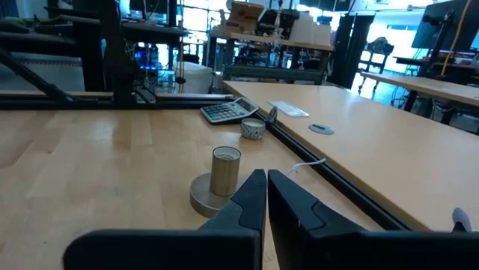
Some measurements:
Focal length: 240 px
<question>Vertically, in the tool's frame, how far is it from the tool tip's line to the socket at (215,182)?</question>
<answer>down: 13.5 cm</answer>
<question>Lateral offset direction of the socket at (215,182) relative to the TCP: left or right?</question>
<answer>left</answer>
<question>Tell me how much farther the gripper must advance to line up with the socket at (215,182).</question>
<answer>21.4 cm</answer>
